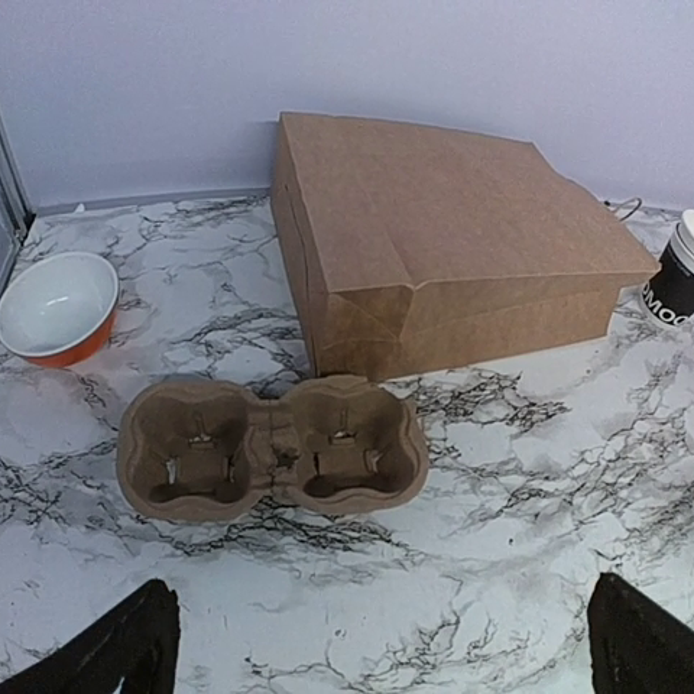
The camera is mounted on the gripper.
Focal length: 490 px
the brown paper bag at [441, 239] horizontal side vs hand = right
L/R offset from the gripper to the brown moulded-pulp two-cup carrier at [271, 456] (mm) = 72 left
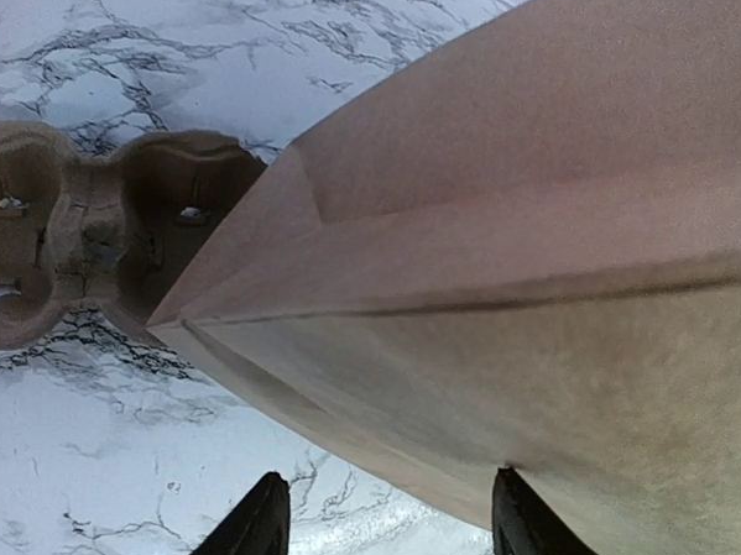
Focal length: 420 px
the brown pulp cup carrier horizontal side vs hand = left
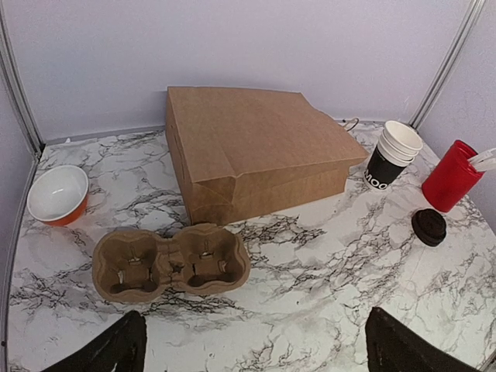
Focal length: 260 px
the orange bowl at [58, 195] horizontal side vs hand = left
